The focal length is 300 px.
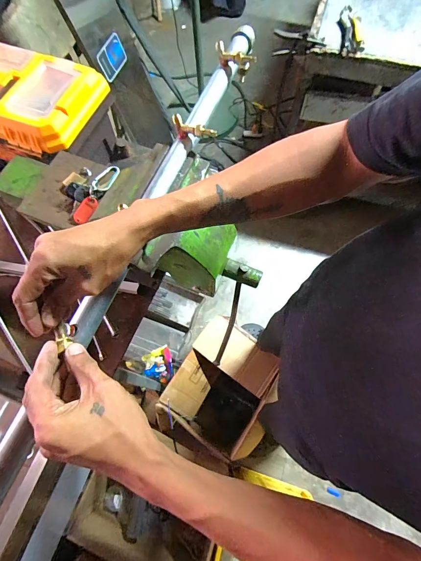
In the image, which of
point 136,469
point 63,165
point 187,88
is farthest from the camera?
point 187,88

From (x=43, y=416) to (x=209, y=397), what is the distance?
0.903 m

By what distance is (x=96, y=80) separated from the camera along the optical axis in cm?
56.8

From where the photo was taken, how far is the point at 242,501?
24.0 cm

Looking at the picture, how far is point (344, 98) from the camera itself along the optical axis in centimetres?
96.7

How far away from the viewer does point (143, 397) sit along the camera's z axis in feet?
3.802

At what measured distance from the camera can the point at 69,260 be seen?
0.890 ft

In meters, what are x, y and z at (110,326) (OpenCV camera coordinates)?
(-0.184, 0.085, 0.550)

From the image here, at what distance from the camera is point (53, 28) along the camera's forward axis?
3.272 feet

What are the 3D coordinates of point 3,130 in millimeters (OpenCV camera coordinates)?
(-376, -272, 541)

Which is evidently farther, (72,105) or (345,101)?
(345,101)

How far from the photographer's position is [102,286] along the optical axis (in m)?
0.295

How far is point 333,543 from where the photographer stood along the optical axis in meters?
0.223

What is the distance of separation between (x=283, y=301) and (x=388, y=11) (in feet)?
3.375

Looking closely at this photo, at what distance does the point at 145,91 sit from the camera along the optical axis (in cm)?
101.7

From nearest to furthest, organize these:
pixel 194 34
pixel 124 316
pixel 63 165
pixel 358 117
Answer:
pixel 358 117 < pixel 63 165 < pixel 124 316 < pixel 194 34

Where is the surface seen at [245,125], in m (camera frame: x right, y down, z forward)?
(0.201, -0.893, 1.714)

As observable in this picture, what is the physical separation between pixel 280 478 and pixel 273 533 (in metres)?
1.071

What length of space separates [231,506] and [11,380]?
675mm

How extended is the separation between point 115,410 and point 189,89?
76.05 inches

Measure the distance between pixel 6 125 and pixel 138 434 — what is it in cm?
57.7

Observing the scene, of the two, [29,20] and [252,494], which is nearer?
[252,494]

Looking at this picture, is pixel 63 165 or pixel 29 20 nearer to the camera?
pixel 63 165
